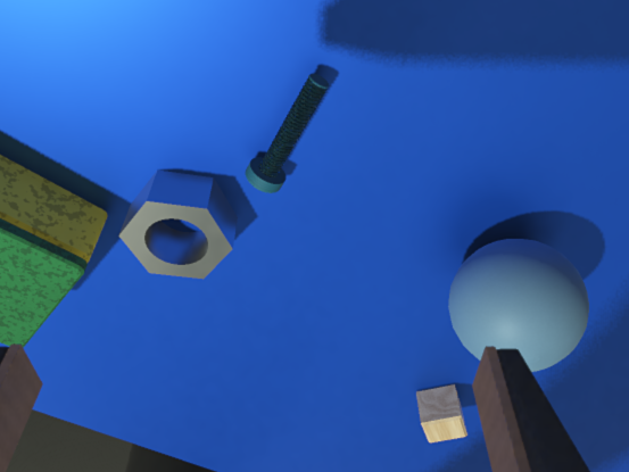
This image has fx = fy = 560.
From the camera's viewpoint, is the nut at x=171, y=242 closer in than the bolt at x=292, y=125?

No

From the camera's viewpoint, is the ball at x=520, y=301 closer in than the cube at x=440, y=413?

Yes

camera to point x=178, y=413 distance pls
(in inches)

Its depth is about 13.6 inches.

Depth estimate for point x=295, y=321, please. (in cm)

Depth: 28.9 centimeters.

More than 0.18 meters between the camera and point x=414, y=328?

Yes

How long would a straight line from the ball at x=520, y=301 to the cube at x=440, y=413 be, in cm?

They're about 12.8 centimeters apart.

